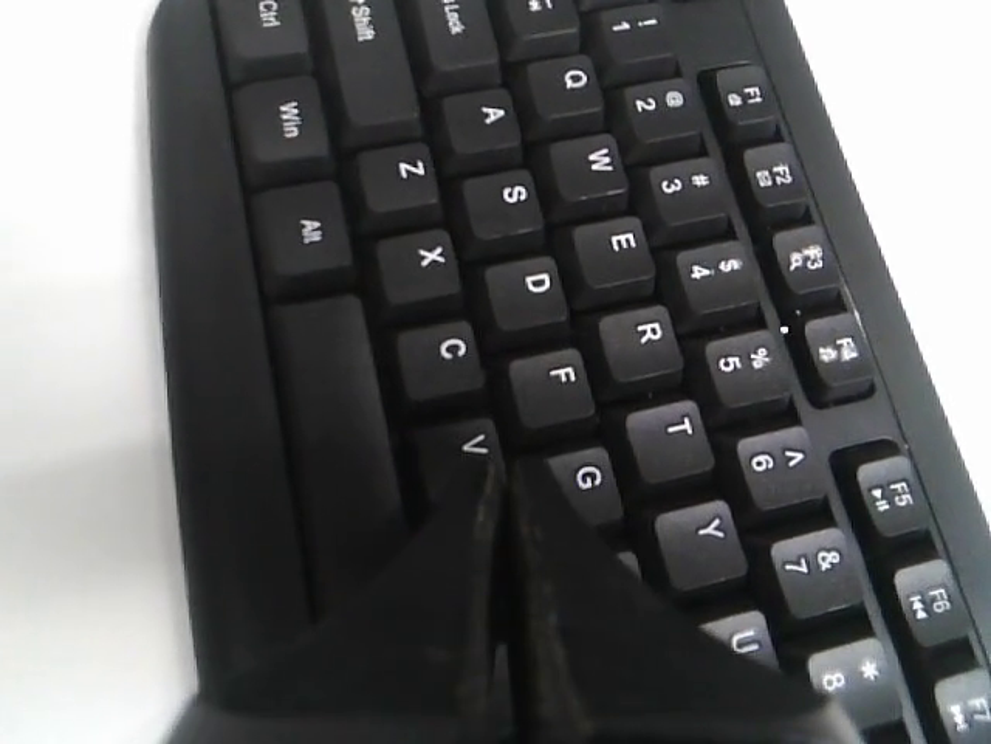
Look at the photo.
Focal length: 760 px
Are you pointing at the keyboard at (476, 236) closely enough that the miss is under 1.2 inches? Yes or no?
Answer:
No.
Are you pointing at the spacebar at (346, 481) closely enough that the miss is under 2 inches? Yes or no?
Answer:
Yes.
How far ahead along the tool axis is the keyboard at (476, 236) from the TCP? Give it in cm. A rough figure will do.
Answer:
Something like 4 centimeters.
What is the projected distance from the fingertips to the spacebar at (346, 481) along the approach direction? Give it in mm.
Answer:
Looks like 16 millimeters.
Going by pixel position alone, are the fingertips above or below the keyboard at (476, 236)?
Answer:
In the photo, the fingertips are below the keyboard at (476, 236).
